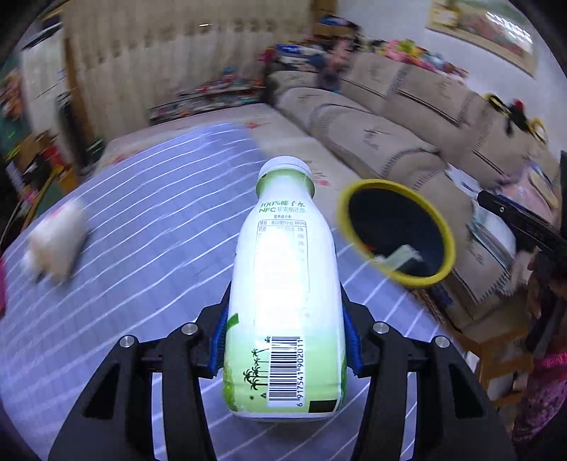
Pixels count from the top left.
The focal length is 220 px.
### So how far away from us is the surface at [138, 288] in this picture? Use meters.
0.181 m

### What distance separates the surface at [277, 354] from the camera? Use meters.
0.069 m

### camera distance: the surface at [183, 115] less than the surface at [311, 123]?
No

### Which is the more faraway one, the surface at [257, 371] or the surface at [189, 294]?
The surface at [189, 294]

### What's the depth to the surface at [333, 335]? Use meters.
0.075 m

